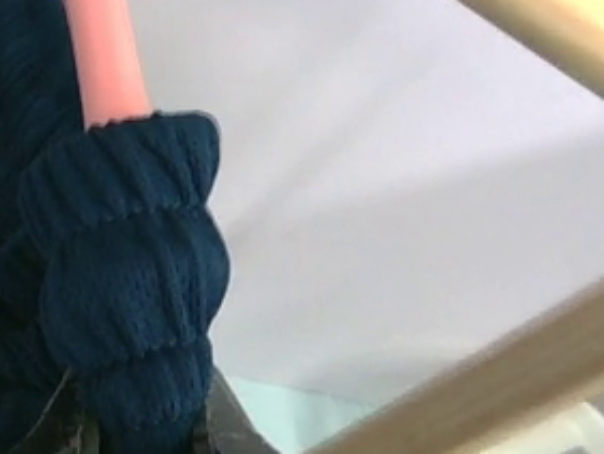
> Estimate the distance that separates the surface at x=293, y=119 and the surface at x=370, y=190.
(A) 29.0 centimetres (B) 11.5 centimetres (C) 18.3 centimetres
(B)
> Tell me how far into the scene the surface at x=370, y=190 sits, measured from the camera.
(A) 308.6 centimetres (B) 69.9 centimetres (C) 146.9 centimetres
(B)
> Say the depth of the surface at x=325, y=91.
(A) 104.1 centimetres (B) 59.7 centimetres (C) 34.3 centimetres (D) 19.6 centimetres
(B)
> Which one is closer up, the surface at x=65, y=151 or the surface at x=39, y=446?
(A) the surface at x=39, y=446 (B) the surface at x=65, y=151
(A)
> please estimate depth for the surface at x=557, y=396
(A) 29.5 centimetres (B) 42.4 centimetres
(B)
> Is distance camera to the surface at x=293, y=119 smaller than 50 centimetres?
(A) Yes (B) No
(B)
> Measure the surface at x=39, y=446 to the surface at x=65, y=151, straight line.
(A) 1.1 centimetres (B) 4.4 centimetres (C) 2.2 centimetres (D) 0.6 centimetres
(B)
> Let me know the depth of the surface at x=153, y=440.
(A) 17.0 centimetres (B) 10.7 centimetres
(B)
